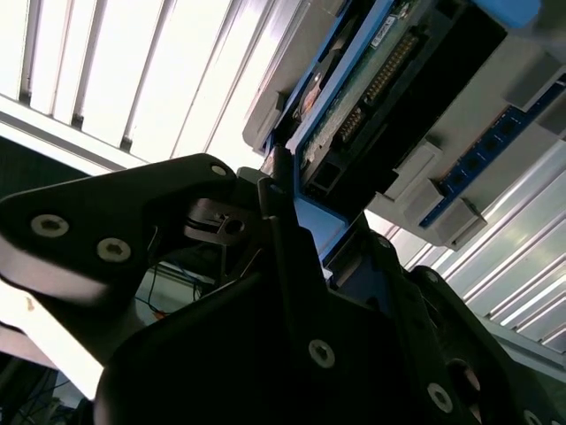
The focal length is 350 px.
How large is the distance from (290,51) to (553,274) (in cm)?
32.6

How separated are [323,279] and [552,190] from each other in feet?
0.970

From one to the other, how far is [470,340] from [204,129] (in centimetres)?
23.1

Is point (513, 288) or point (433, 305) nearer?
point (433, 305)

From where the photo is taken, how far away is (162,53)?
0.801 ft

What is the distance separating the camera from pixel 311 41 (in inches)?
8.99

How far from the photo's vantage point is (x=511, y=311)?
0.365 m

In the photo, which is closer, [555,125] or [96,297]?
[96,297]

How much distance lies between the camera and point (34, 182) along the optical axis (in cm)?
121.5

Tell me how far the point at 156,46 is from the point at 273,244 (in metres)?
0.213

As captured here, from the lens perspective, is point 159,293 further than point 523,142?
Yes

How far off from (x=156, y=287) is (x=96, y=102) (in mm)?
1164

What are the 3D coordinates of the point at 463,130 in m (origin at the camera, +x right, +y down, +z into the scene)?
(0.133, -0.058, 0.254)

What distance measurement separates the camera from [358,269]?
121mm

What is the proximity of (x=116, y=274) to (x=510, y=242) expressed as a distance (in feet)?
1.142

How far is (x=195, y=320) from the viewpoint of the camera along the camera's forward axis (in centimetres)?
6.9

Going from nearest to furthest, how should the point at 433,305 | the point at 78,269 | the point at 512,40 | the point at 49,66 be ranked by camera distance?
the point at 78,269, the point at 433,305, the point at 512,40, the point at 49,66

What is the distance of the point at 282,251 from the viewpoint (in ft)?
0.288

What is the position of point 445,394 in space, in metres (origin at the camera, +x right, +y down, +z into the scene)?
(0.033, 0.038, 0.071)

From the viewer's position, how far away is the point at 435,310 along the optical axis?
0.358ft

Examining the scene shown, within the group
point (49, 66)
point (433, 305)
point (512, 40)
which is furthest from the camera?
point (49, 66)

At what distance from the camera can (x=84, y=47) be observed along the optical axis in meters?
0.244

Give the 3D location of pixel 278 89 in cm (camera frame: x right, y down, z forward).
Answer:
(-0.3, -8.4, 24.7)
